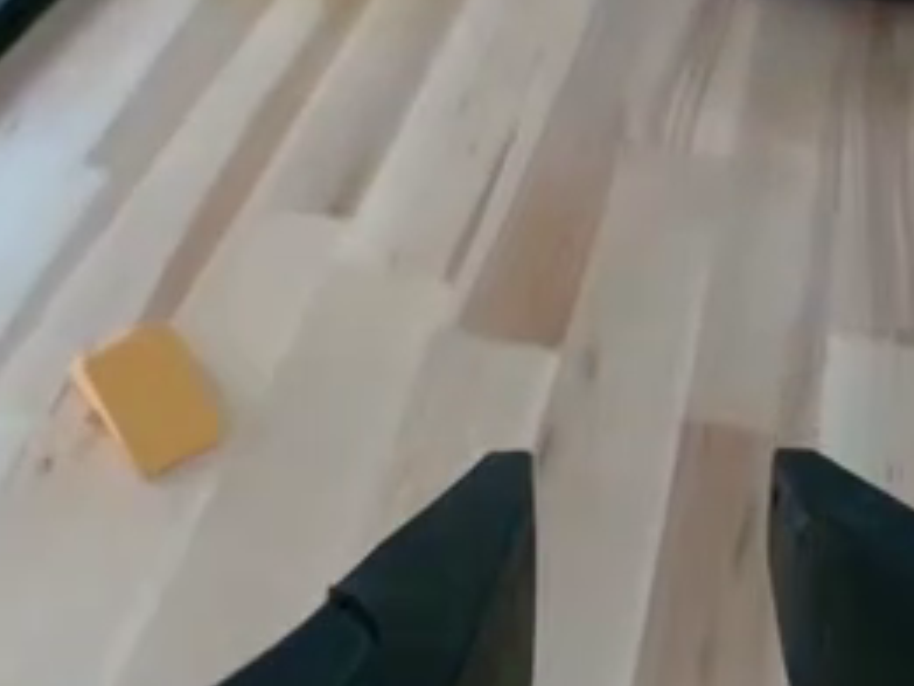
The estimated width of the orange block at pixel (145, 386) is 3 centimeters.
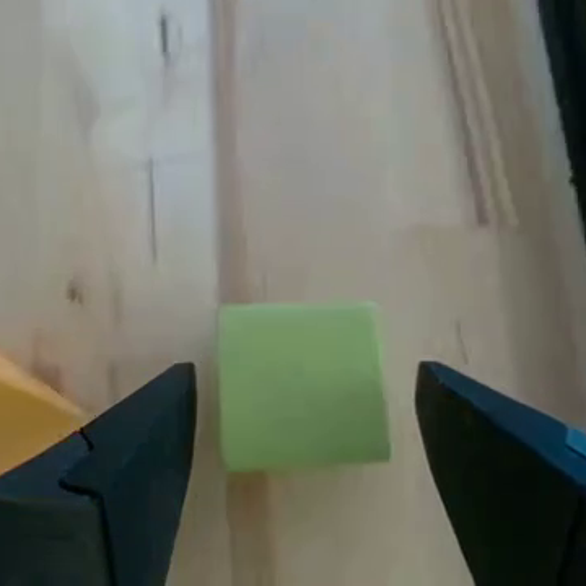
The estimated width of the green block at pixel (301, 365) is 3 centimeters.
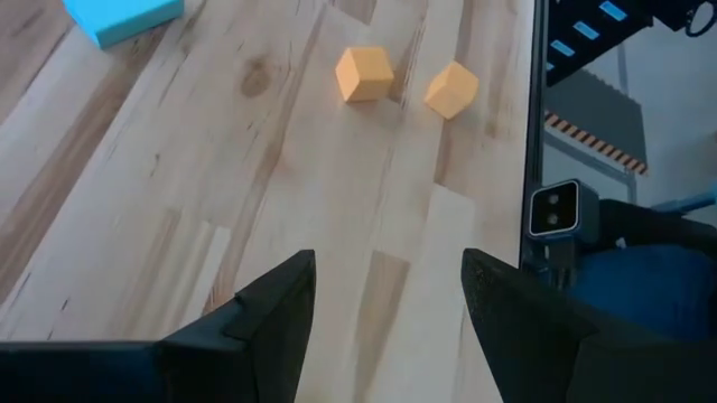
The estimated width of the block at pixel (364, 72) is 4 centimeters.
